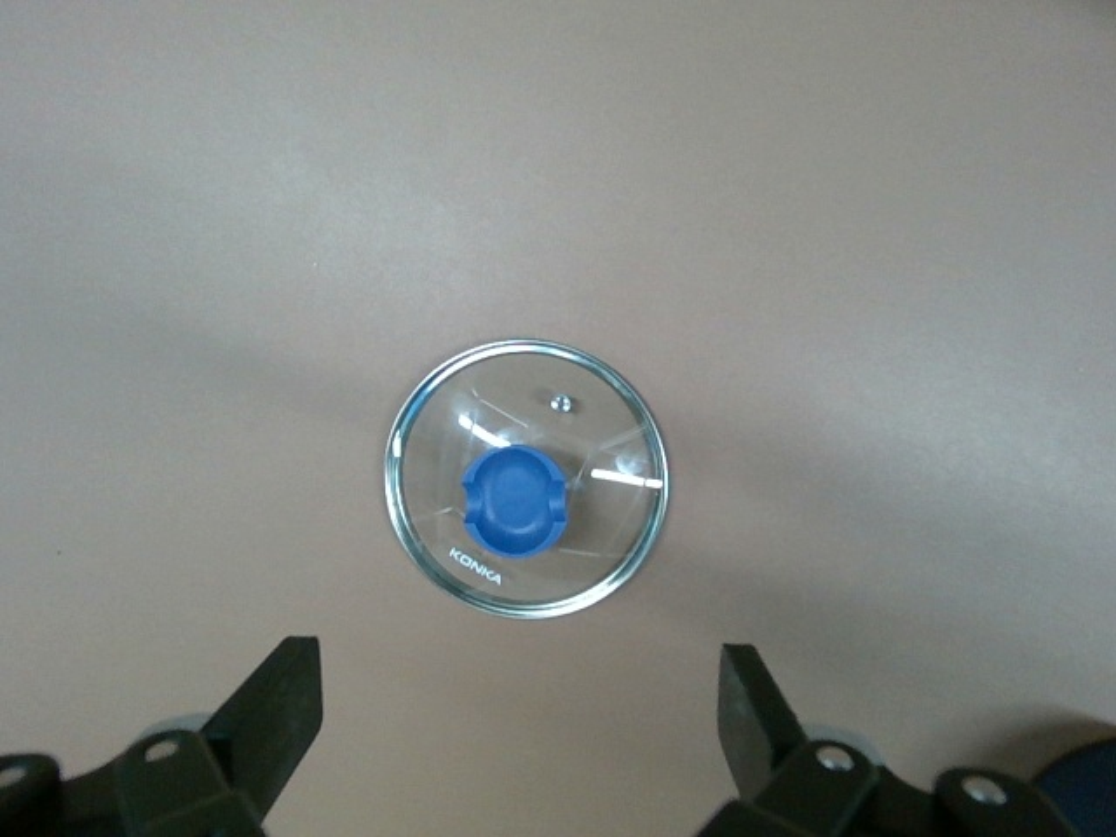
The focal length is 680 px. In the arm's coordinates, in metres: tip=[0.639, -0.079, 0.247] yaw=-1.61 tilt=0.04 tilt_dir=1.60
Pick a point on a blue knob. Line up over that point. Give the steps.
Blue knob: pixel (513, 483)
Spot straight below the gripper: (560, 509)
Error right in the picture ≈ -0.025 m
Error up in the picture ≈ 0.014 m
Picture right, in the arm's axes = (cos(yaw), sin(yaw)) = (cos(-1.61), sin(-1.61)) = (-0.039, -0.999)
Picture up, in the arm's axes = (-sin(yaw), cos(yaw)) = (0.999, -0.039)
Move = error right × picture right + error up × picture up = -0.025 × (-0.039, -0.999) + 0.014 × (0.999, -0.039) = (0.015, 0.024) m
Goal = tip + move = (0.639, -0.079) + (0.015, 0.024) = (0.654, -0.055) m
Length of the move = √(0.015² + 0.024²) = 0.028 m
Lined up before the move (within 0.02 m)? 0.028 ≥ 0.02, so no
